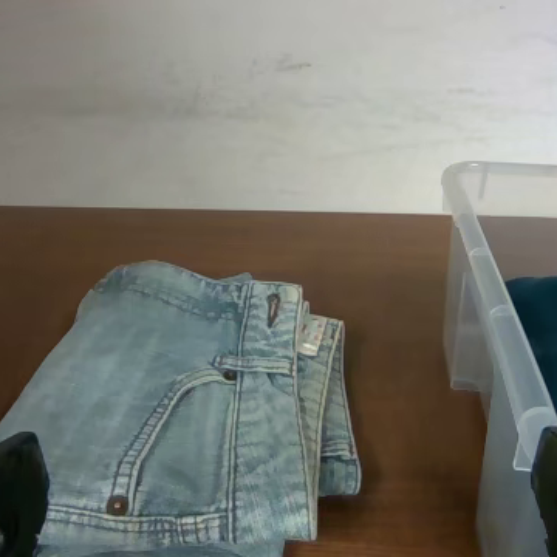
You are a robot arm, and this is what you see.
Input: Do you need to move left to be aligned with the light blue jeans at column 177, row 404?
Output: Yes
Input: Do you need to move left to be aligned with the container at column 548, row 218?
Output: No
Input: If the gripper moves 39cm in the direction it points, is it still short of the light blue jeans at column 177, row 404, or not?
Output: No
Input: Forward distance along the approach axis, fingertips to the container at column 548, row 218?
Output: Roughly 0.272m
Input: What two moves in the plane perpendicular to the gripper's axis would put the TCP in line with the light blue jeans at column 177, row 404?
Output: Left by 0.069m / down by 0.125m
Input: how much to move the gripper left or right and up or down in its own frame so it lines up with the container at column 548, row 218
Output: Right by 0.183m / down by 0.047m
